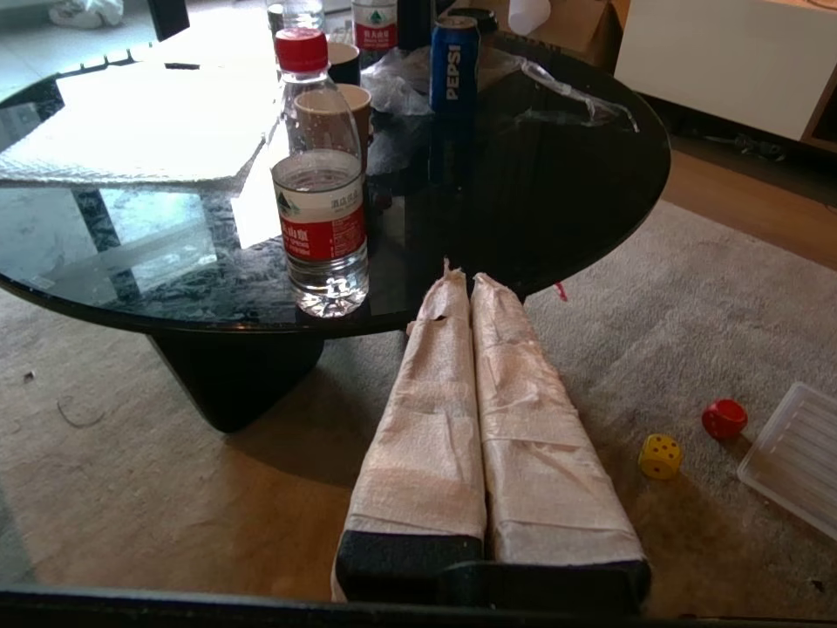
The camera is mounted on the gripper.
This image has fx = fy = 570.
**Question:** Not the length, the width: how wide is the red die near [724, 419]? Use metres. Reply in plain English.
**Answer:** The red die near [724, 419] is approximately 0.066 m in width.

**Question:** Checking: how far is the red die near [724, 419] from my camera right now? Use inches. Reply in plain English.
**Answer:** The red die near [724, 419] sits 35.8 in from the camera.

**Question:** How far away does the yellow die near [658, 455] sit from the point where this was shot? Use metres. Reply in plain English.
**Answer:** Seen from the camera, the yellow die near [658, 455] lies at a depth of 0.855 m.

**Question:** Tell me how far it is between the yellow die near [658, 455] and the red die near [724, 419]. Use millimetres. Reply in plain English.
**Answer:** The yellow die near [658, 455] and the red die near [724, 419] are 148 mm apart.

